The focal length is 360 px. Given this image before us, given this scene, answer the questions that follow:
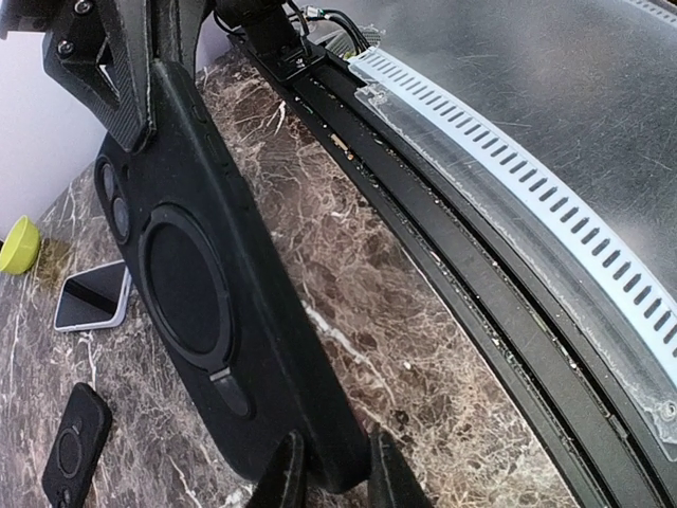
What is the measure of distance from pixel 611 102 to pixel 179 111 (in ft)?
1.116

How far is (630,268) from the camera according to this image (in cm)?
18.1

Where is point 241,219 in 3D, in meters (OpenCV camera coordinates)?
(-0.022, -0.009, 0.090)

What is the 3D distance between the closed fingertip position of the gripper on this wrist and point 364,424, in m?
0.128

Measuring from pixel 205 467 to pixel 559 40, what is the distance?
51.9cm

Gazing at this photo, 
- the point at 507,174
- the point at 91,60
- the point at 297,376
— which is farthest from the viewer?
the point at 507,174

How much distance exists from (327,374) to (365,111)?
0.981 feet

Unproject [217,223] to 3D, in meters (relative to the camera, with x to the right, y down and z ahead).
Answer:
(-0.029, -0.008, 0.092)

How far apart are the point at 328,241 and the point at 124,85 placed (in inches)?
7.90

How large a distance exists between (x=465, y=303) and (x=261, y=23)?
41.1 centimetres

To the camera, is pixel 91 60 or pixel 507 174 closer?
pixel 91 60

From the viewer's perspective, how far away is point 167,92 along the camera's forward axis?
9.5 cm

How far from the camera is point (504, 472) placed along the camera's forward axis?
16.4cm

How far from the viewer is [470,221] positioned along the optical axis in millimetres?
244

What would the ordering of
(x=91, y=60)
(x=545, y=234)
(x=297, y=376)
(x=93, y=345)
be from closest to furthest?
(x=297, y=376) → (x=91, y=60) → (x=545, y=234) → (x=93, y=345)

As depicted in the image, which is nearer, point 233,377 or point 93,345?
point 233,377

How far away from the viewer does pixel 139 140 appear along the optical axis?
0.100m

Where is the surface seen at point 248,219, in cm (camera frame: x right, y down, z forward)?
(-2.1, -0.9, 9.1)

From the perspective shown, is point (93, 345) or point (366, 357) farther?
point (93, 345)

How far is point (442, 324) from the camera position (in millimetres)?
219

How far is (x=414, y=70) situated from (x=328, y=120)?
4.18 inches

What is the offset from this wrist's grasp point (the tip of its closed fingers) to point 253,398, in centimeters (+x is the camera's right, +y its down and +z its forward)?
(-2.5, -1.2, 0.8)

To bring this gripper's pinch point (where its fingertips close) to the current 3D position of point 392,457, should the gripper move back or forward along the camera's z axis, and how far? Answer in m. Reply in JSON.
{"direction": "back", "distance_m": 0.018}

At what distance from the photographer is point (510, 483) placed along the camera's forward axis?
0.159 m

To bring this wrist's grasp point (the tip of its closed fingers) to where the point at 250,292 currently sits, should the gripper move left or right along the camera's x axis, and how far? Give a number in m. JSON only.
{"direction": "left", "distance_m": 0.022}

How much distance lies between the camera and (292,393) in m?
0.088

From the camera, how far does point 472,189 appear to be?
0.250 metres
